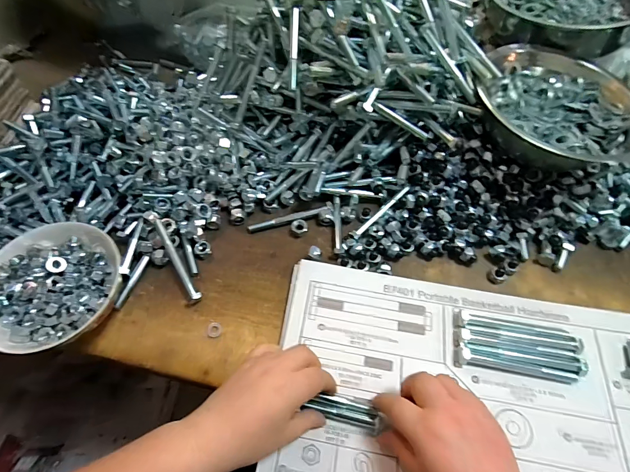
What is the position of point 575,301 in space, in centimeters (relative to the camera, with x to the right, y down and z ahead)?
(28.0, 7.1, 38.2)

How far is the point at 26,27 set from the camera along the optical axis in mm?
636

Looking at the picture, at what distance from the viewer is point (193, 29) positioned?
0.558 m

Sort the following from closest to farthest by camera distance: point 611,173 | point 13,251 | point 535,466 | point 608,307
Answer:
point 535,466
point 13,251
point 608,307
point 611,173

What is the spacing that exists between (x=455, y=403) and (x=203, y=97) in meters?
0.456

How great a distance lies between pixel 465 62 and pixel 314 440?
427 mm

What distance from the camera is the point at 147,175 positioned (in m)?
0.419

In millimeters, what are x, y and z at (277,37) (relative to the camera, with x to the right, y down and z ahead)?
(-47, -243, 431)

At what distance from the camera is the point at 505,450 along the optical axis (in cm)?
24.8

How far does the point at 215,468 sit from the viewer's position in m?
0.234

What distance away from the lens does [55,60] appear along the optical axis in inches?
25.26

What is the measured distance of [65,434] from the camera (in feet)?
2.769

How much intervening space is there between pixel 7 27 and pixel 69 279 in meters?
0.579

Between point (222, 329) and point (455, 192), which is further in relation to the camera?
point (455, 192)

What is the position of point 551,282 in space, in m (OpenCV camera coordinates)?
(0.263, 0.053, 0.397)

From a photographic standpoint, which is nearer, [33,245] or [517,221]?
[33,245]

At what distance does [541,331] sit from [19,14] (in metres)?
0.961

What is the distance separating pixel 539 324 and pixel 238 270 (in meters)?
0.323

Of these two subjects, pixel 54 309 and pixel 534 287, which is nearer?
pixel 54 309

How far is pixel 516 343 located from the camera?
34.7 centimetres

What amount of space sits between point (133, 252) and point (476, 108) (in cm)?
41.9

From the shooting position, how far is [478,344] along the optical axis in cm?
34.5

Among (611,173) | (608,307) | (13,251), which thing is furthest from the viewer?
(611,173)
